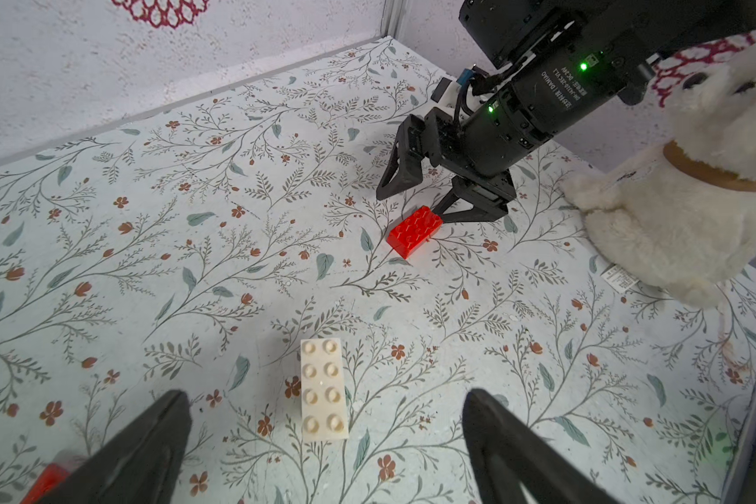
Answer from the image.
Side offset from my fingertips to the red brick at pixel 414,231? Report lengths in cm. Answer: 9.3 centimeters to the right
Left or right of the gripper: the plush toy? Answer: Right
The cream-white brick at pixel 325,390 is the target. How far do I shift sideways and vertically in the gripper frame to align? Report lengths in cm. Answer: 0.7 centimeters to the left; 9.8 centimeters down
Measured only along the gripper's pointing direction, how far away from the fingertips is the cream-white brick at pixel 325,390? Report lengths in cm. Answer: 8.0 centimeters
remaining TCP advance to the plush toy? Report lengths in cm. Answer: 23.2 centimeters
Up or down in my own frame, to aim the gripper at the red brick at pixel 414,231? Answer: Down
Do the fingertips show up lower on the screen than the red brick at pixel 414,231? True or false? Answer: True
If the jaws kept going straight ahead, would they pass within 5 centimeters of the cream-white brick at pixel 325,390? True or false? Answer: False
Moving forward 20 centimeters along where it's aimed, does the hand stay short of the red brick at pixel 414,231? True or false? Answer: True
